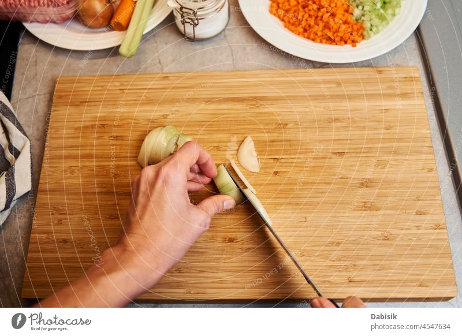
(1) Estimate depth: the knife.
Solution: It's roughly 67.3 cm from the lens.
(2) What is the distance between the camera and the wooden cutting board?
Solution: Depth: 72.3 cm.
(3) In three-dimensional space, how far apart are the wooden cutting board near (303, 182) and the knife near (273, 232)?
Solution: Roughly 8.1 cm.
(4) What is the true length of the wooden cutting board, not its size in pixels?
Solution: Probably 45.4 cm.
